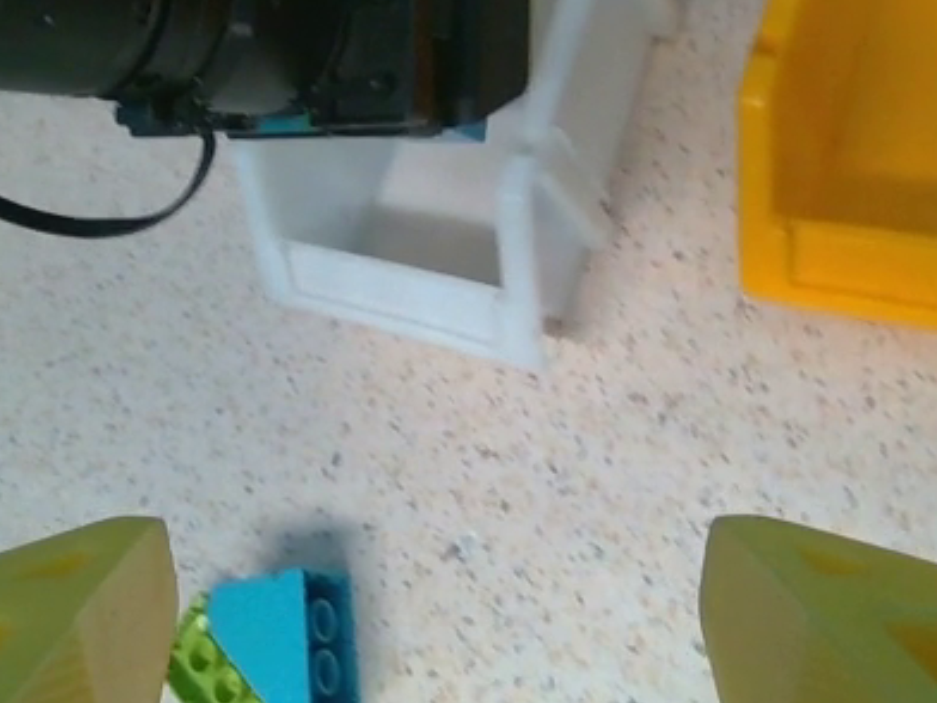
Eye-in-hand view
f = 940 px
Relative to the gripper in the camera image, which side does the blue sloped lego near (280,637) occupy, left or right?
left
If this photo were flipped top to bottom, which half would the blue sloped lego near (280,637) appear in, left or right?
left
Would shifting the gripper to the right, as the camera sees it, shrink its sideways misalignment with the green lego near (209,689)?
no
